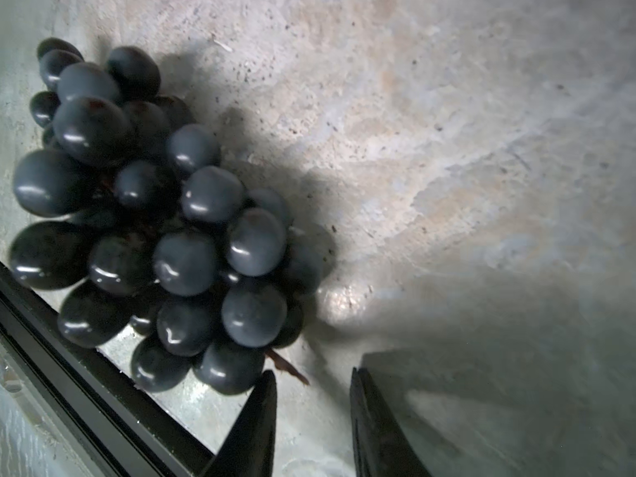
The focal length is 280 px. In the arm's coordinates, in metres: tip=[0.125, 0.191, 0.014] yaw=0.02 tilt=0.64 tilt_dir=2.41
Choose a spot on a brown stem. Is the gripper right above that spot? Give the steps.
Brown stem: pixel (287, 366)
Where the gripper would land: (322, 370)
Offset right in the picture ≈ -0.015 m
Offset up in the picture ≈ -0.002 m
Picture right, in the arm's axes = (cos(yaw), sin(yaw)) = (cos(0.02), sin(0.02)) = (1.000, 0.020)
Picture up, in the arm's axes = (-sin(yaw), cos(yaw)) = (-0.020, 1.000)
Move = offset right × picture right + offset up × picture up = -0.015 × (1.000, 0.020) + (-0.002) × (-0.020, 1.000) = (-0.015, -0.002) m
Target = tip + move = (0.125, 0.191) + (-0.015, -0.002) = (0.110, 0.189) m
Distance to move = √((-0.015)² + (-0.002)²) = 0.015 m
Lined up (within 0.02 m)? 0.015 < 0.02, so yes
